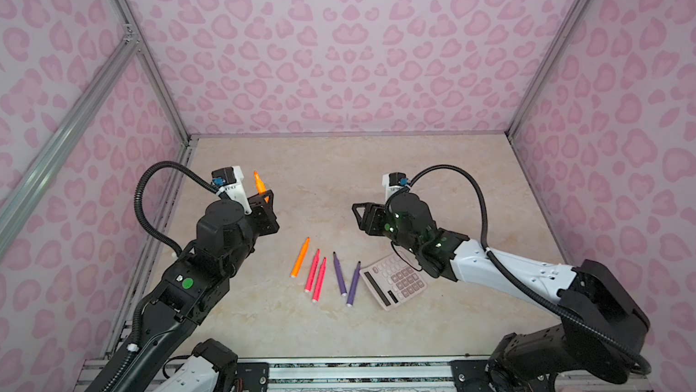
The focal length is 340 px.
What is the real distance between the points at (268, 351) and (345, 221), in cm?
39.2
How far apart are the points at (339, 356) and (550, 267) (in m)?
0.508
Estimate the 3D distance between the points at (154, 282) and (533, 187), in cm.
118.7
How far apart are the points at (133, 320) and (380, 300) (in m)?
0.543
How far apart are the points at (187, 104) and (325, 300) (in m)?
0.781
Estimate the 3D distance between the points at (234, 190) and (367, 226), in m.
0.299
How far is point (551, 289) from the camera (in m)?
0.463
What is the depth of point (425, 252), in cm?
63.6
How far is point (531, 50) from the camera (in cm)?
102.0
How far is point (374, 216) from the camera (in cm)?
74.0
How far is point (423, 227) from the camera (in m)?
0.641
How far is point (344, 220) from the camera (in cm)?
101.6
